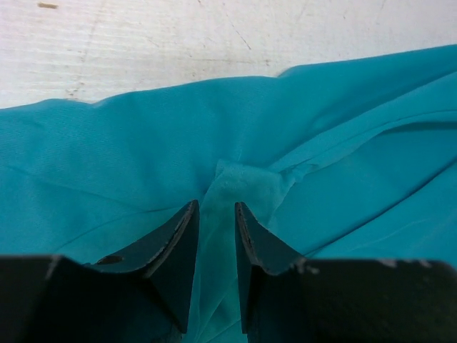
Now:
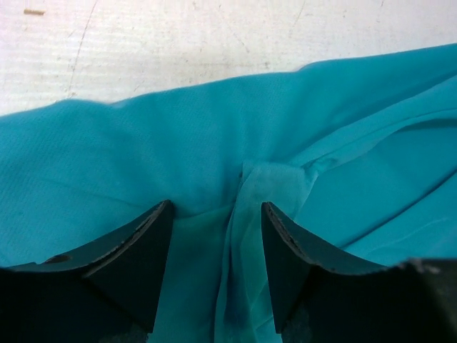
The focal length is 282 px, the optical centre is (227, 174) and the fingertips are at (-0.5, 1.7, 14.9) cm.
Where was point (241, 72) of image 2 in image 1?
[242, 68]
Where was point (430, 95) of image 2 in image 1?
[411, 98]
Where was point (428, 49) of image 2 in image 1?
[415, 52]
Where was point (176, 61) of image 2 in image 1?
[179, 56]
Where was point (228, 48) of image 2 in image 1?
[231, 45]
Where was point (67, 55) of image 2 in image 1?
[77, 47]
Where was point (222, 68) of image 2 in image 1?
[224, 64]
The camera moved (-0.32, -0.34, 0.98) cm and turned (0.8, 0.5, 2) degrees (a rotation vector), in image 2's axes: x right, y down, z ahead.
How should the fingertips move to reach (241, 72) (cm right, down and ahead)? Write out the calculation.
In image 1: (242, 68)
Lens distortion: small
Corrected for the turn = (242, 68) rotated by (-0.8, -0.5, -2) degrees = (236, 72)
Parallax in x = 236 - 241 = -5 px, too small to triangulate
Depth ~ 19.4 cm
Right of the camera = (x - centre x) * depth / focal length = (241 - 227) * 19.4 / 282 = 1.0 cm
Down from the camera = (y - centre y) * depth / focal length = (72 - 174) * 19.4 / 282 = -7.0 cm
From the fingertips = (right, down, depth) - fingertips = (1.0, -7.0, 19.4) - (-0.5, 1.7, 14.9) = (1.5, -8.7, 4.5) cm
Is that point where the fingertips would close? no
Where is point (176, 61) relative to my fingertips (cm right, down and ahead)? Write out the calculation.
In image 1: (179, 56)
Lens distortion: small
Corrected for the turn = (179, 56) rotated by (-0.8, -0.5, -2) degrees = (173, 62)
Parallax in x = 173 - 176 = -3 px, too small to triangulate
Depth ~ 18.2 cm
Right of the camera = (x - centre x) * depth / focal length = (176 - 227) * 18.2 / 282 = -3.3 cm
Down from the camera = (y - centre y) * depth / focal length = (61 - 174) * 18.2 / 282 = -7.3 cm
From the fingertips = (right, down, depth) - fingertips = (-3.3, -7.3, 18.2) - (-0.5, 1.7, 14.9) = (-2.8, -9.0, 3.3) cm
Is that point where the fingertips would close? no
